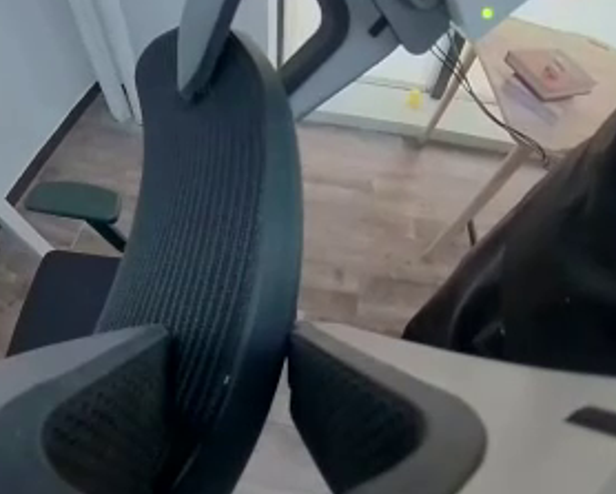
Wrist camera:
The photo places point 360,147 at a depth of 1.78 metres.
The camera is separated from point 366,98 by 1.83 metres.
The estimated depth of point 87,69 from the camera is 1.59 metres.
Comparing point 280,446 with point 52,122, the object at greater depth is point 52,122.
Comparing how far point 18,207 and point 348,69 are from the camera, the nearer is point 348,69.
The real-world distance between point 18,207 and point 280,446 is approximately 1.68 metres.
